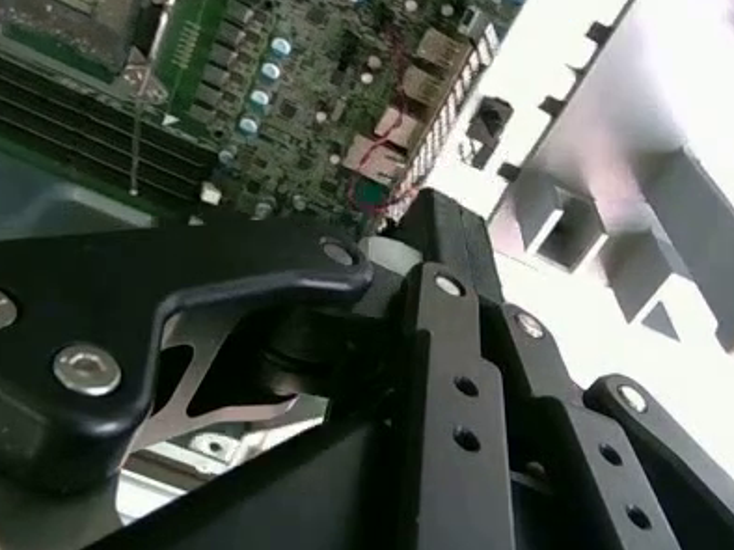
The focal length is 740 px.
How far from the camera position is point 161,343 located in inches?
3.50

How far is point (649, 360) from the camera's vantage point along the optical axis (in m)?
0.439

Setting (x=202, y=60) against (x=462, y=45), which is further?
(x=202, y=60)

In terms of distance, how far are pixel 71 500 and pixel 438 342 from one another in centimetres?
4.9

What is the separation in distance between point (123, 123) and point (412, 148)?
0.142 meters

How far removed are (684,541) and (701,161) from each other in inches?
12.23

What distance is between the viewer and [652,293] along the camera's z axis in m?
0.364

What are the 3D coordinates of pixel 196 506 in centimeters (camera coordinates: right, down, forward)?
(-1.6, 2.1, 6.8)

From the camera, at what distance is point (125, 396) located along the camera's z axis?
72 mm

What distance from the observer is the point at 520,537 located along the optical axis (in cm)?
8.2

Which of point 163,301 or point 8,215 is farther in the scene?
point 8,215

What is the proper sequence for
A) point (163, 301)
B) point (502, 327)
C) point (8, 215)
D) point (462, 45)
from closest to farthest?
point (163, 301) < point (502, 327) < point (462, 45) < point (8, 215)

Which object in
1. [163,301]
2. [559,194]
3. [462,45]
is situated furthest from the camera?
[559,194]

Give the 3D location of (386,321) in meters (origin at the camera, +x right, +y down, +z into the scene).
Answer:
(0.003, 0.007, 0.110)

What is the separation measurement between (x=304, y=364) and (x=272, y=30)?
0.256 m

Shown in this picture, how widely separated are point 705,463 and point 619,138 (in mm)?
286

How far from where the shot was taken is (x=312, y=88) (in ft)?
1.132

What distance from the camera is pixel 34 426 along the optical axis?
0.067 m

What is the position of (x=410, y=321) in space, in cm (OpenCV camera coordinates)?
(0.6, 0.7, 10.5)

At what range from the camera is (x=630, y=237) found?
1.279ft

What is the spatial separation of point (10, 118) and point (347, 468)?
34.2 centimetres

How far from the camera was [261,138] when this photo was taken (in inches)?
14.15

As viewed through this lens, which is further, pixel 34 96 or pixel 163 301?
pixel 34 96
